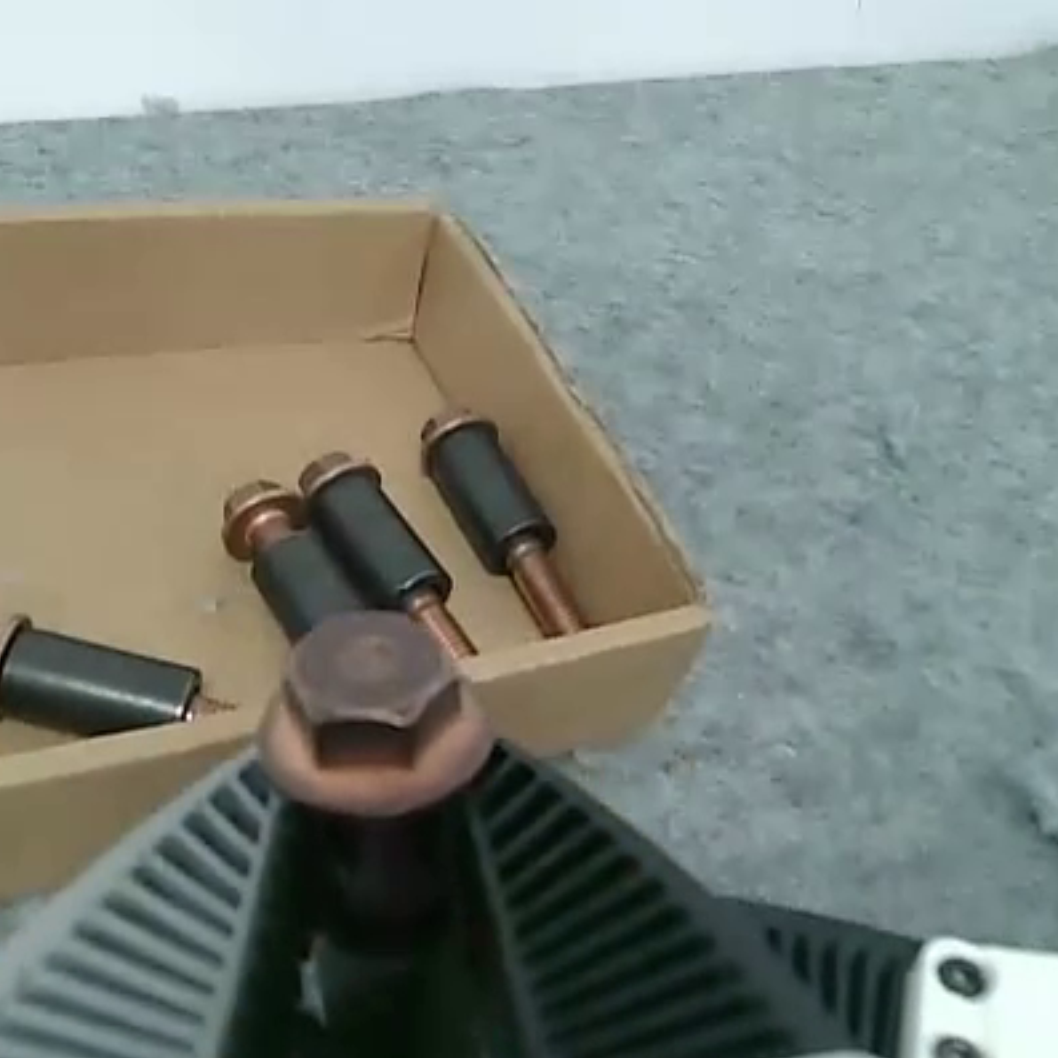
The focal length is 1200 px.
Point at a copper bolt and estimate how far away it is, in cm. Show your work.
Pixel: (377, 734)
Opposite edges: (293, 650), (442, 799)
Apparent size = √((442 − 293)² + (799 − 650)²) = 211 px
True size ≈ 1.9 cm
Distance = focal length × true size / apparent size = 1200 × 1.9 / 211 = 10.8 cm
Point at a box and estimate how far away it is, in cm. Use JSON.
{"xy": [41, 390], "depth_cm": 29.8}
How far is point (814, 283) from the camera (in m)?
0.422
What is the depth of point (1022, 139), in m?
0.554
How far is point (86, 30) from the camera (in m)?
0.390
